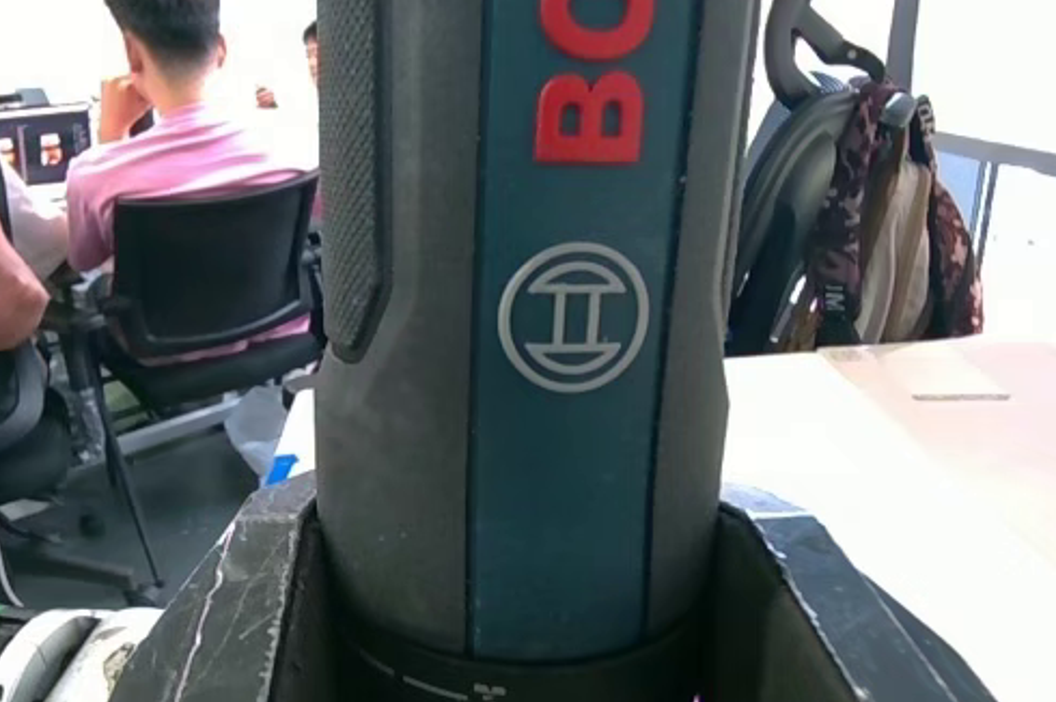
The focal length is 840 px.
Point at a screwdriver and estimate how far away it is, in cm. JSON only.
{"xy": [546, 293], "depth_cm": 6.3}
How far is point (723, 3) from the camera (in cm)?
6.0
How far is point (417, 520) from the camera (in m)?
0.069
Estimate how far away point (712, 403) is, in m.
0.069
